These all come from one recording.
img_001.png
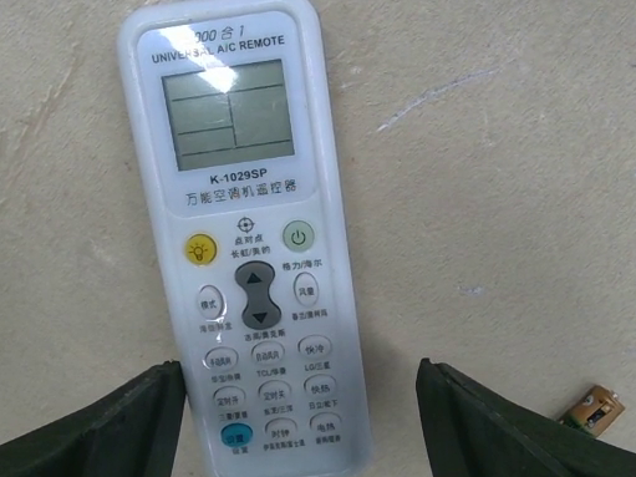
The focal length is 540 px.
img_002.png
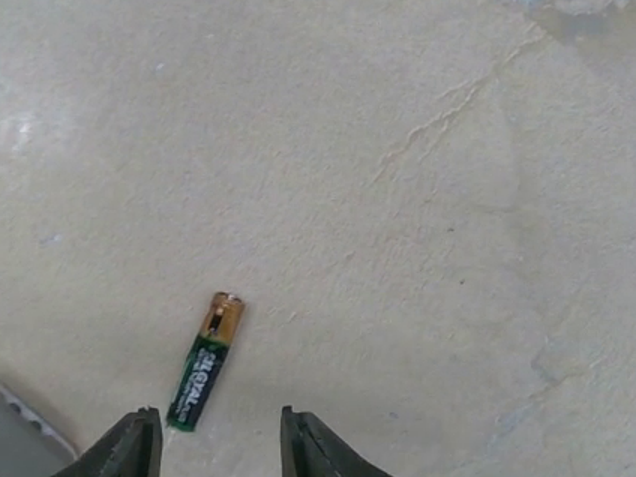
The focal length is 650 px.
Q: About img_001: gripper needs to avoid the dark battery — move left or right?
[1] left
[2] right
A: 1
